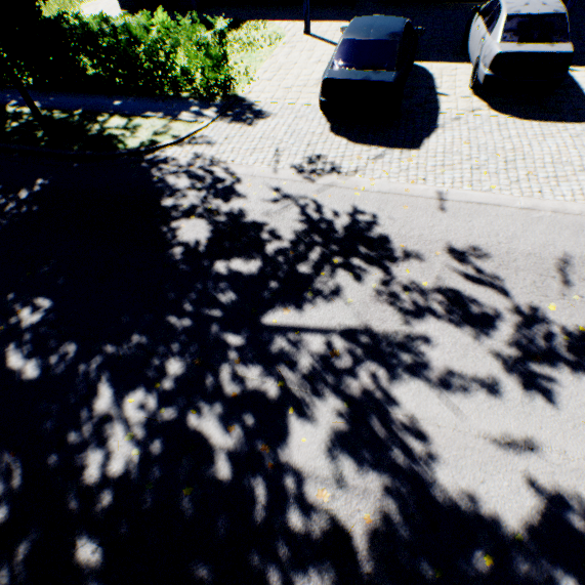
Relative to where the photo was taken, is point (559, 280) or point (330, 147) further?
point (330, 147)

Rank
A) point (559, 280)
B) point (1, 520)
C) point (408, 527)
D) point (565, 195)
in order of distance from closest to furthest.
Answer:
point (408, 527), point (1, 520), point (559, 280), point (565, 195)

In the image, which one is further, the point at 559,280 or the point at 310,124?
the point at 310,124

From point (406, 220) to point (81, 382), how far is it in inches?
232

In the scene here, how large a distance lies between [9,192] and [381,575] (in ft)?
32.6

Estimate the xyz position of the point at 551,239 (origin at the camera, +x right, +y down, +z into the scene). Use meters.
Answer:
(4.39, -0.90, 5.60)

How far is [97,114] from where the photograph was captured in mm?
9466

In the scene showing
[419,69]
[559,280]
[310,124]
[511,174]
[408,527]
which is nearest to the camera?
[408,527]

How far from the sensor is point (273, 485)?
3.63m

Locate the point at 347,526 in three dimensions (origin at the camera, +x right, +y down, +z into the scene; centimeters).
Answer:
(57, 243, 336)

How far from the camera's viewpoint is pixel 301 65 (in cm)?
1103

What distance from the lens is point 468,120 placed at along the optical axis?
8177 mm

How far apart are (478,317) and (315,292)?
2423 mm

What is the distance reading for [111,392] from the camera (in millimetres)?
4401

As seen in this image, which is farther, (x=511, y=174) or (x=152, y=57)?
(x=152, y=57)

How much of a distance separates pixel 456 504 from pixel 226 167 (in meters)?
7.30

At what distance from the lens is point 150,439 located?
13.1ft

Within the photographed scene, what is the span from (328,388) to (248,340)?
4.40 ft

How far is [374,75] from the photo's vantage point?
7264 mm

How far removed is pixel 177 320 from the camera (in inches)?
199

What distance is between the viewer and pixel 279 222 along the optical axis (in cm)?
628

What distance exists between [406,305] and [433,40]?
11.6 m

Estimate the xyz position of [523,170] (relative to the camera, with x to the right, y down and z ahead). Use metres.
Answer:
(4.70, -2.48, 6.76)
